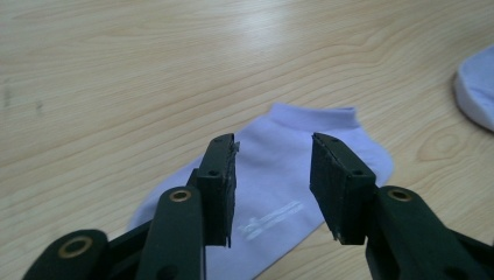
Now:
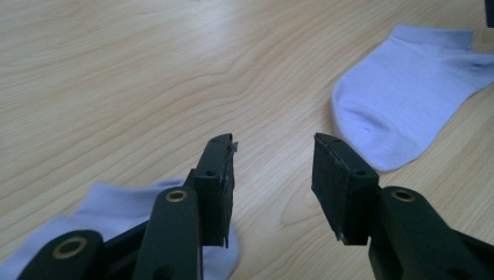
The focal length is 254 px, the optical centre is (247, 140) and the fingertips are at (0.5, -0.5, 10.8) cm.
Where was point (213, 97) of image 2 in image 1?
[353, 61]
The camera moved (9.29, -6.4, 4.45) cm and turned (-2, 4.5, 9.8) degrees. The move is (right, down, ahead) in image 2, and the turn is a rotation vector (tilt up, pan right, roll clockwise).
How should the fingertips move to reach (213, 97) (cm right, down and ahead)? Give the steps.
In image 1: (353, 61)
Lens distortion: small
Corrected for the turn = (353, 61) rotated by (2, -4.5, -9.8) degrees = (316, 38)
Disparity in x = 316 − 213 = 103 px
Pixels from centre = 316 − 247 = 69 px
Depth = (focal length × move right − pixels from centre × move ahead) ÷ disparity = (254 × 9.29 − 69 × 4.45) ÷ 103 = (2359.66 − 307.05) ÷ 103 = 2052.61 ÷ 103 = 19.9 cm
Right of the camera = (x − centre x) × depth ÷ focal length = (213 − 247) × 19.9 ÷ 254 = -2.7 cm
Down from the camera = (y − centre y) × depth ÷ focal length = (97 − 140) × 19.9 ÷ 254 = -3.4 cm
From the fingertips = (right, down, depth) − fingertips = (-2.7, -3.4, 19.9) − (0.5, -0.5, 10.8) = (-3.2, -2.9, 9.1) cm
Between the fingers? no
